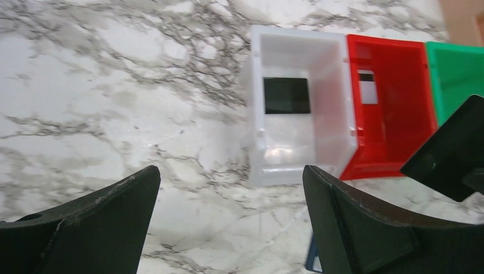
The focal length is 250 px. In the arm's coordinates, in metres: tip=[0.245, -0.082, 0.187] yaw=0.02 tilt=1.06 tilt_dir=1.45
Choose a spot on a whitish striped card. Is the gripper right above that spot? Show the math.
Whitish striped card: pixel (368, 91)
Where the gripper would land: (205, 177)
Gap right in the picture ~ 0.250 m
Gap up in the picture ~ 0.132 m
Picture right, in the arm's axes = (cos(yaw), sin(yaw)) = (cos(0.02), sin(0.02)) = (1.000, 0.020)
Picture up, in the arm's axes = (-sin(yaw), cos(yaw)) = (-0.020, 1.000)
Move = gap right * picture right + gap up * picture up = 0.250 * (1.000, 0.020) + 0.132 * (-0.020, 1.000) = (0.247, 0.137) m
Target = tip + move = (0.245, -0.082) + (0.247, 0.137) = (0.492, 0.055) m
Distance to move = sqrt(0.247**2 + 0.137**2) = 0.282 m
Lined up (within 0.02 m)? 0.282 >= 0.02, so no
